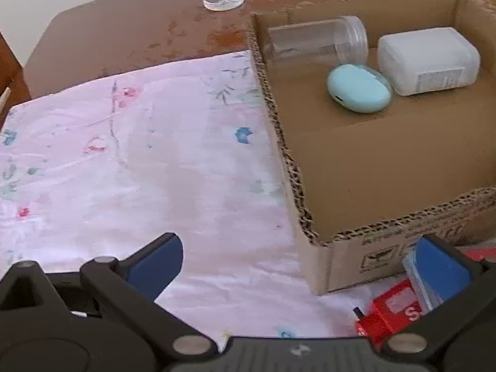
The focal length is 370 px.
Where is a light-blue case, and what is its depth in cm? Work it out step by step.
Location: (359, 89)
Endpoints: (328, 73), (388, 103)
Size in the image = √((388 - 328)² + (103 - 73)²) = 67 px
True size ≈ 6.0 cm
Depth = focal length · true size / size in the image = 370 · 6.0 / 67 = 33.1 cm
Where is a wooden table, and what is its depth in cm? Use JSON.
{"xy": [117, 36], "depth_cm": 46.1}
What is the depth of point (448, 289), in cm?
10.6
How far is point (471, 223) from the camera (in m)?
0.204
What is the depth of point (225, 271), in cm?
23.4
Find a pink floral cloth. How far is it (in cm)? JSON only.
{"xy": [117, 164], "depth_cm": 29.6}
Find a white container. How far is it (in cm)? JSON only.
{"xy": [427, 60], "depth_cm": 31.0}
